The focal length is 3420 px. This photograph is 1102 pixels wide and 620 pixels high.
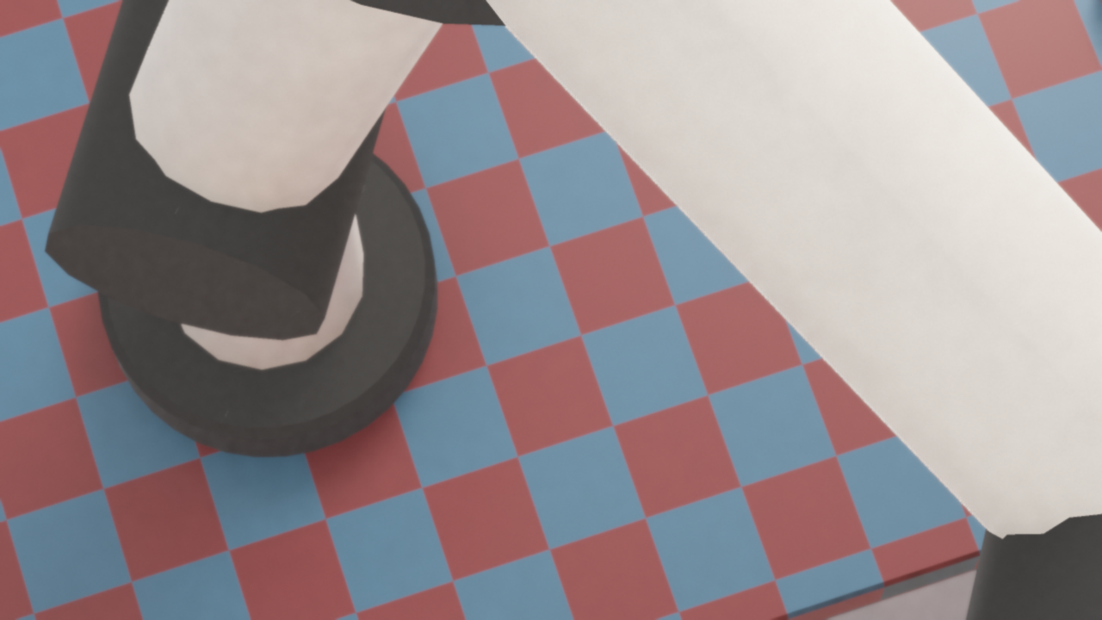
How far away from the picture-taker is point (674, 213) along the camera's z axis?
4.815ft

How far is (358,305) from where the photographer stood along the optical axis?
1.419 m

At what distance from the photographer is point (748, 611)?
1.413 m

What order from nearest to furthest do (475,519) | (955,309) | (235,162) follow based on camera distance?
(955,309)
(235,162)
(475,519)

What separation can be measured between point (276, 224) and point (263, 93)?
132mm

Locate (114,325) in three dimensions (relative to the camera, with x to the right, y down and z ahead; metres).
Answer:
(-0.181, 0.006, 1.418)

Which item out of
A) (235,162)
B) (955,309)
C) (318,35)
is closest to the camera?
(955,309)

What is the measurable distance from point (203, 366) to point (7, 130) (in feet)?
0.506

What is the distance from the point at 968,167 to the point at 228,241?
36.0 centimetres

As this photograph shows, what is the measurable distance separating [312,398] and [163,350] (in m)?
0.066

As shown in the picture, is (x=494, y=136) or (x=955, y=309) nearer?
(x=955, y=309)

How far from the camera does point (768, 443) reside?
1435 mm

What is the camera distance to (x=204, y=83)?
1123 millimetres

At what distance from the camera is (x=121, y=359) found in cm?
141.6

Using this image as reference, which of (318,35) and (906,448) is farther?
(906,448)

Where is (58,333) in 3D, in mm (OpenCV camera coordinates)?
(-209, 10, 1454)

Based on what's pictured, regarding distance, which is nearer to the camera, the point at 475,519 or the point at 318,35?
the point at 318,35

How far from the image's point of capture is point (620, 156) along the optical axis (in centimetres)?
147.6

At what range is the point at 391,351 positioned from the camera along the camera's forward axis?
141.3 cm

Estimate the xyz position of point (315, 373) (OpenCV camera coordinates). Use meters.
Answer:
(-0.097, 0.026, 1.410)

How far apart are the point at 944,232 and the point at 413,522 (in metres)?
0.532

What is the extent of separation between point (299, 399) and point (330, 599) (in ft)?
0.278

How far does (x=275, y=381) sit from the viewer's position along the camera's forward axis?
55.50 inches
